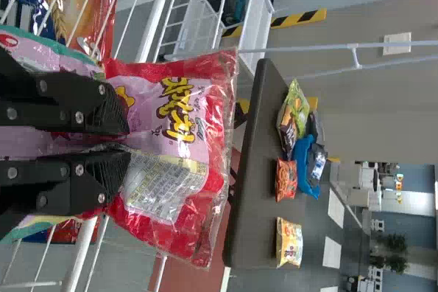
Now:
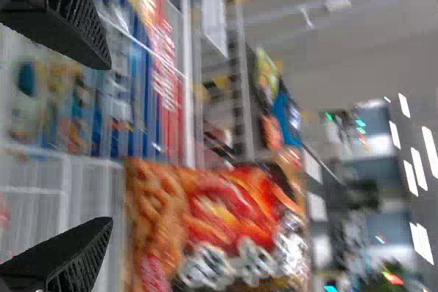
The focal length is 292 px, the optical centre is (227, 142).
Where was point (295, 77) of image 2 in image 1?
[329, 119]
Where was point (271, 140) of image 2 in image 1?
[282, 189]
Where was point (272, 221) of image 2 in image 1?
out of view
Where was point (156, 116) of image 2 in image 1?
hidden
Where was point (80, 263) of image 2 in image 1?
on the gripper
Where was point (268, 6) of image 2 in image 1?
[315, 36]
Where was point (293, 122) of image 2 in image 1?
[315, 169]
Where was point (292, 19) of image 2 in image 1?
[338, 55]
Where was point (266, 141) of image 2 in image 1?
[275, 188]
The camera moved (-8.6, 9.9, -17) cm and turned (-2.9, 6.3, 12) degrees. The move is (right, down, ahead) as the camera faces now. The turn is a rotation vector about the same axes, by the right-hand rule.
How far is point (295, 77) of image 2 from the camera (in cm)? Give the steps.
Match in image 1: (329, 119)
Lens distortion: small
Corrected for the turn = (329, 119) rotated by (2.9, -6.3, -12) degrees = (287, 88)
Disparity in y = 88 - 77 = 11 px
Pixels from centre = 88 - 142 = -54 px
Depth = (focal length * move down - pixels from centre * move ahead) / disparity = (292 * 9.9 - (-54) * (-17)) / 11 = (2890.8 - 918) / 11 = 1972.8 / 11 = 179.3 cm
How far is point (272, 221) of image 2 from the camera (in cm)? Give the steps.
Match in image 1: out of view, so can't triangulate
Depth ≈ 30.7 cm
